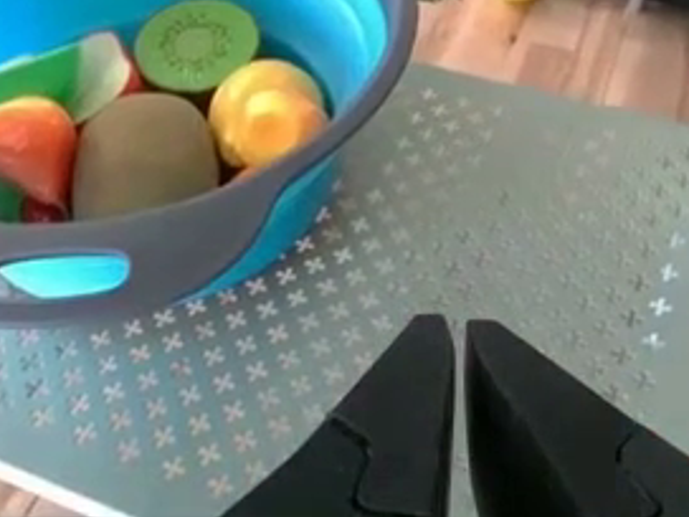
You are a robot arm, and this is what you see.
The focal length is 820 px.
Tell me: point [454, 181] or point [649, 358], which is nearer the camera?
Going with point [649, 358].
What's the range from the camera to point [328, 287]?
Looks like 294 millimetres.
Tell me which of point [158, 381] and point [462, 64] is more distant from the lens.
It's point [462, 64].
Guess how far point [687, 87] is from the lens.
576 millimetres, roughly.
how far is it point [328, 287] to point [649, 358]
Just about 112 millimetres.
